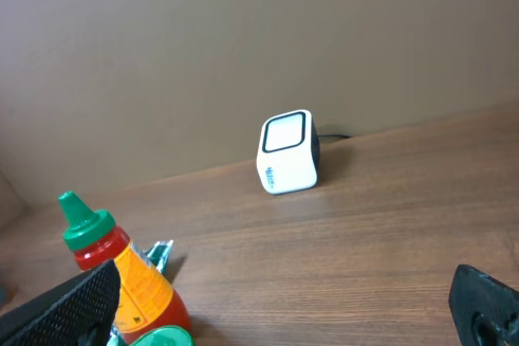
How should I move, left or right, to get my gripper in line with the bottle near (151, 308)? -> Left
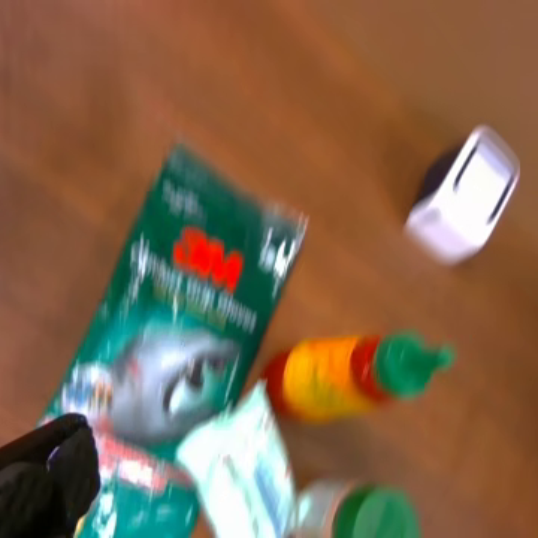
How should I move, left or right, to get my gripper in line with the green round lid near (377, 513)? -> Right
